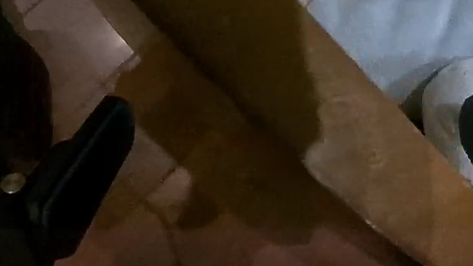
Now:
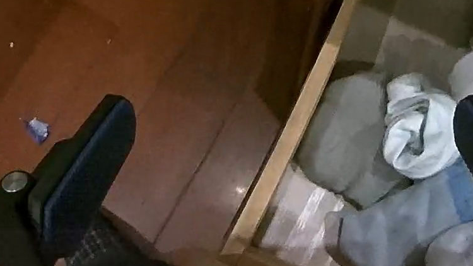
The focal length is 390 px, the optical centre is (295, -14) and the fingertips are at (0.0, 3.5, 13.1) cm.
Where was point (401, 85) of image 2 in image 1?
out of view
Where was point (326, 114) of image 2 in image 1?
out of view
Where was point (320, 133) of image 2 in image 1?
out of view
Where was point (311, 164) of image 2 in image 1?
out of view
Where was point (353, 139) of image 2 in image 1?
out of view
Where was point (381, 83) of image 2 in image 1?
out of view
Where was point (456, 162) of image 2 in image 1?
out of view
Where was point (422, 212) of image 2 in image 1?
[439, 19]
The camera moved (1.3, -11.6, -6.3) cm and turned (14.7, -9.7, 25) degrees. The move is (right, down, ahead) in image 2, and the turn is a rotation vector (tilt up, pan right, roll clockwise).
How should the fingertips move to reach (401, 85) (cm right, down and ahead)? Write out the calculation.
Match in image 1: out of view, so can't triangulate
Estimated depth ≈ 24.2 cm
Right of the camera ≈ 6.9 cm
Down from the camera ≈ 6.4 cm
Offset = (right, down, depth) − fingertips = (6.9, 6.4, 24.2) − (0.0, 3.5, 13.1) = (6.9, 2.9, 11.1) cm
Between the fingers? no
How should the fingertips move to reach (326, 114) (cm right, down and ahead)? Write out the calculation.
Match in image 1: out of view, so can't triangulate
Estimated depth ≈ 25.1 cm
Right of the camera ≈ 2.1 cm
Down from the camera ≈ 8.6 cm
Offset = (right, down, depth) − fingertips = (2.1, 8.6, 25.1) − (0.0, 3.5, 13.1) = (2.1, 5.1, 12.0) cm
Between the fingers? no
